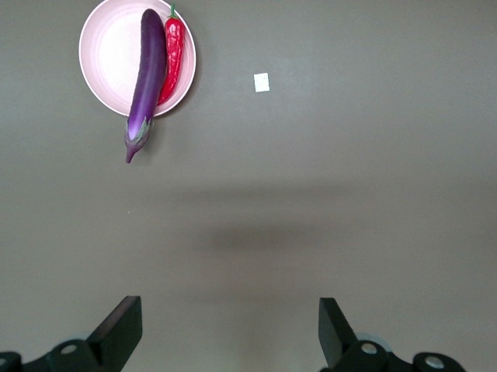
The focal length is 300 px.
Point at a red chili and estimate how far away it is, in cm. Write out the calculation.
Pixel: (175, 27)
Edges: (168, 98), (176, 15)
Apparent size = √((176 − 168)² + (98 − 15)²) = 83 px
Real size ≈ 13.1 cm
Distance = focal length × real size / apparent size = 300 × 13.1 / 83 = 47.3 cm
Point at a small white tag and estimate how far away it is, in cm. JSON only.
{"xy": [261, 79], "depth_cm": 52.3}
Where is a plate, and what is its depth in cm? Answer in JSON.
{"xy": [111, 32], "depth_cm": 51.5}
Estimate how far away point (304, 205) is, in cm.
56.6
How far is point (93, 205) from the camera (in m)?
0.58
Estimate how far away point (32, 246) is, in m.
0.60
